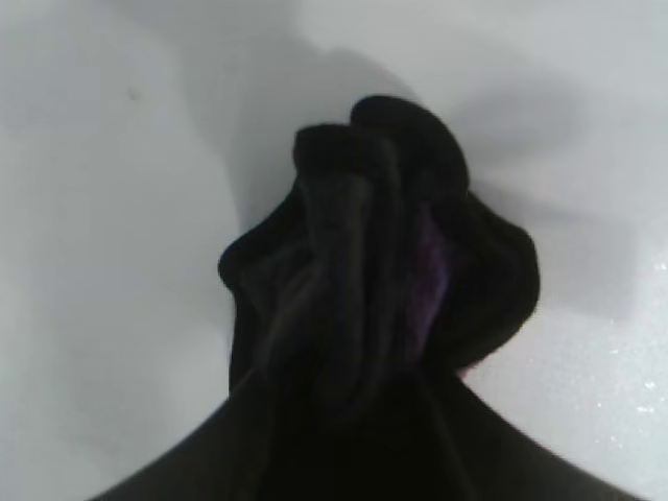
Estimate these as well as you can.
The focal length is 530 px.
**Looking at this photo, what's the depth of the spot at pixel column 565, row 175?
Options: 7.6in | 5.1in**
5.1in

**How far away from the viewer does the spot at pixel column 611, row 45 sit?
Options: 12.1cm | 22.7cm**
12.1cm

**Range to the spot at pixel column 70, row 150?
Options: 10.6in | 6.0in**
6.0in

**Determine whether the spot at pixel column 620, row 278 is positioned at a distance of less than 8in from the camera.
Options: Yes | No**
Yes

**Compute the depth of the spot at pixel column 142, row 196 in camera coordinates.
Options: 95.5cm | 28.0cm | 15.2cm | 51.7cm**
15.2cm

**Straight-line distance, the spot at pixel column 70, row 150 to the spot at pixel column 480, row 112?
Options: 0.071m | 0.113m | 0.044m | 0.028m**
0.113m

